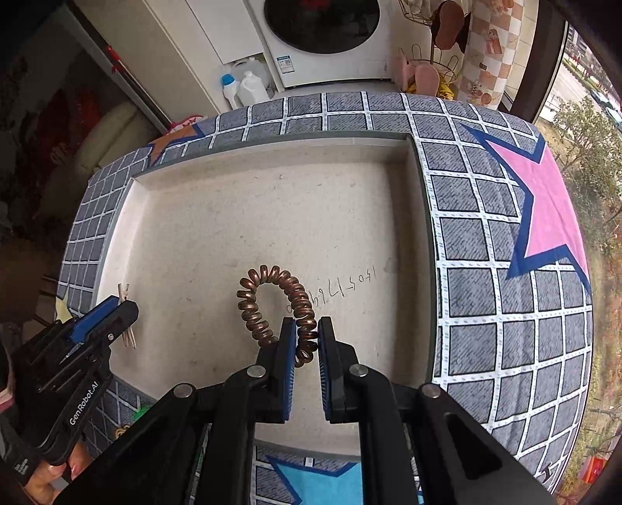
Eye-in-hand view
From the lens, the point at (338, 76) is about 93.5 cm away.
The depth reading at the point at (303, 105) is 21.2 cm.
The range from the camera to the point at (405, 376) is 12.6 cm.
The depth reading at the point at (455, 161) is 16.2 cm.
